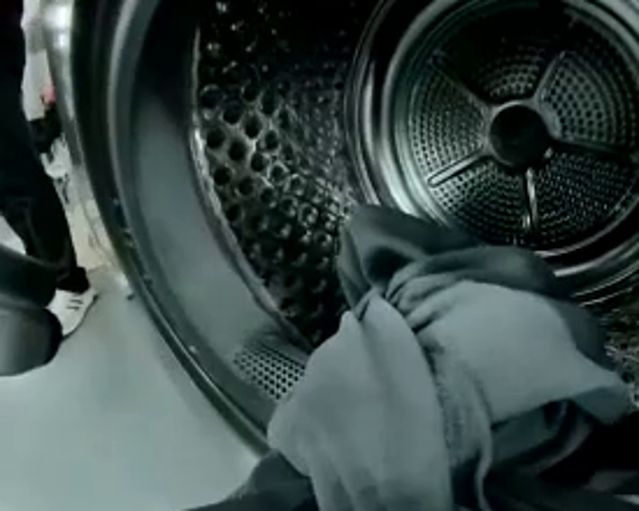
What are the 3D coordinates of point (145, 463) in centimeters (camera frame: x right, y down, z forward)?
(-36.9, 39.3, 63.1)

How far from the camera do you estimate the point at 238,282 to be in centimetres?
37.3

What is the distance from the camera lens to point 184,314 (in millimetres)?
314

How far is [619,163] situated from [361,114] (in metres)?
0.42

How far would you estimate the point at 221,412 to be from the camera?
346 mm

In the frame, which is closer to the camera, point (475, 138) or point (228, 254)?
point (228, 254)

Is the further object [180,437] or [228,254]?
[180,437]

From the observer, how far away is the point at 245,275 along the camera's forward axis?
0.39 m

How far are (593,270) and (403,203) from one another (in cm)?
35.0

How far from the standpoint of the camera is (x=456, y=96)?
0.51 meters

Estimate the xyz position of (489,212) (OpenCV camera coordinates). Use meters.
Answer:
(0.284, -0.080, 0.551)

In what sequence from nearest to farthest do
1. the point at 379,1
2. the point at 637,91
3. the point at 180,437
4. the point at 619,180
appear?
the point at 637,91
the point at 619,180
the point at 379,1
the point at 180,437

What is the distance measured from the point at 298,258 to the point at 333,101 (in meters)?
0.26

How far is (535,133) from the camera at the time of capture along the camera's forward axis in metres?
0.45

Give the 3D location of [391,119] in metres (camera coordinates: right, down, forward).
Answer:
(0.115, -0.238, 0.589)

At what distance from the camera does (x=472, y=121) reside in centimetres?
50.9

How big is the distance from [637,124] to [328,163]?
0.47 meters

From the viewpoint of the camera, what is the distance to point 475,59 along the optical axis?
469mm

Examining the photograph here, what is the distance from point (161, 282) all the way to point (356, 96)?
1.416 feet

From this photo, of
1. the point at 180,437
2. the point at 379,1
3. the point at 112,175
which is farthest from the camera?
the point at 180,437

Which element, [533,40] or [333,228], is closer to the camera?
[533,40]

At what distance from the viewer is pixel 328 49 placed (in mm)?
502

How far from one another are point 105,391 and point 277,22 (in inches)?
34.30
